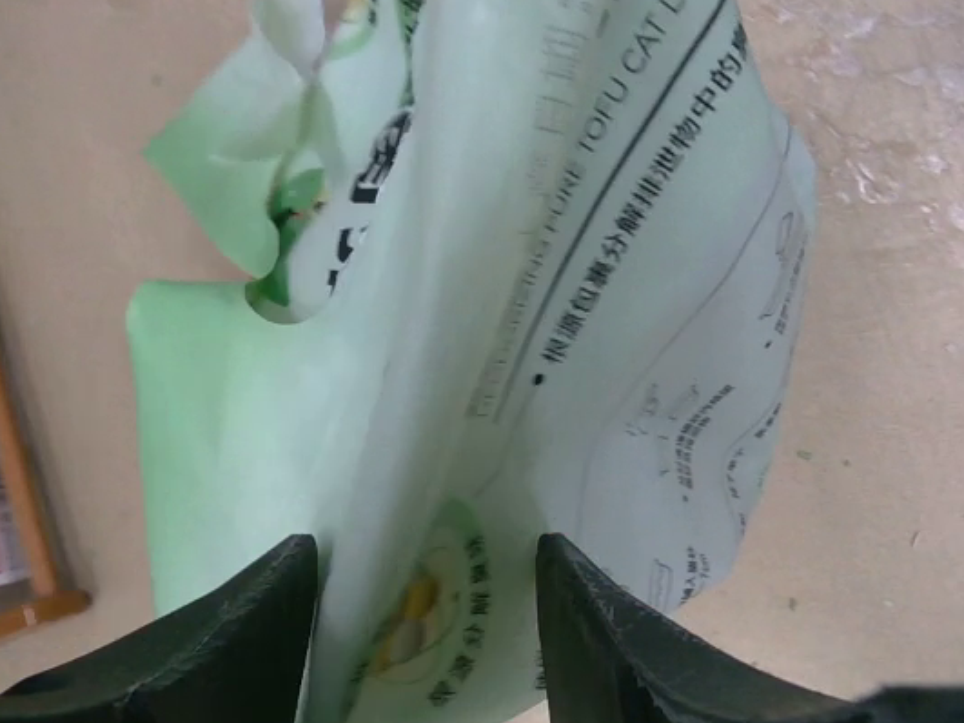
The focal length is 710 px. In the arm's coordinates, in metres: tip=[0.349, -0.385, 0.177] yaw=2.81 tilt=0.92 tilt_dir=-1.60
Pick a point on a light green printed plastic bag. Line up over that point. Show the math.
Light green printed plastic bag: pixel (541, 262)
Where the gripper would land: (425, 555)
Offset right in the picture ≈ 0.031 m
Offset up in the picture ≈ 0.054 m
Picture right, in the arm's axes = (cos(yaw), sin(yaw)) = (cos(2.81), sin(2.81)) = (-0.946, 0.326)
Picture up, in the arm's axes = (-sin(yaw), cos(yaw)) = (-0.326, -0.946)
Move = offset right * picture right + offset up * picture up = 0.031 * (-0.946, 0.326) + 0.054 * (-0.326, -0.946) = (-0.047, -0.041) m
New position = tip + move = (0.349, -0.385) + (-0.047, -0.041) = (0.302, -0.426) m
Distance to move = sqrt((-0.047)^2 + (-0.041)^2) = 0.062 m
Already lined up (within 0.02 m)? 0.062 >= 0.02, so no
